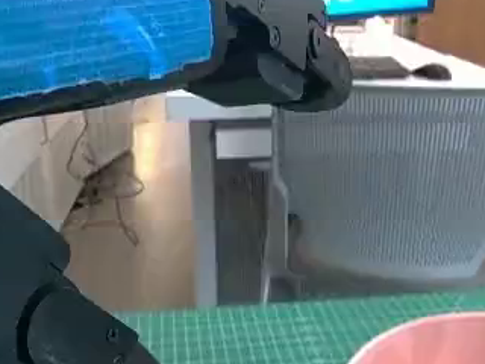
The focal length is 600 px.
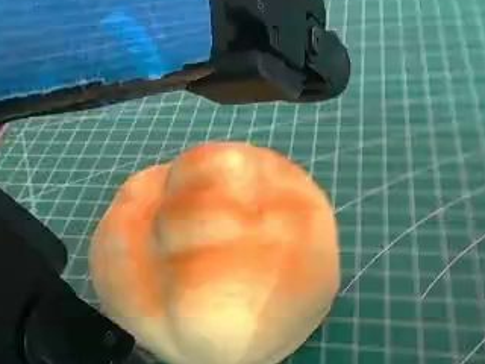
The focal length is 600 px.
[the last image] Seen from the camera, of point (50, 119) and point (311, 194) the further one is point (50, 119).
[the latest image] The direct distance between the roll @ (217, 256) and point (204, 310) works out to 15 millimeters.
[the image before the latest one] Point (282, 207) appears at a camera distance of 1183 millimeters.
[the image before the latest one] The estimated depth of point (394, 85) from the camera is 1008 millimeters.
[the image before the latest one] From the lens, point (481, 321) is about 328 millimeters away.
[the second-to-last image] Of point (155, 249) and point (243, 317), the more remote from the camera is point (155, 249).
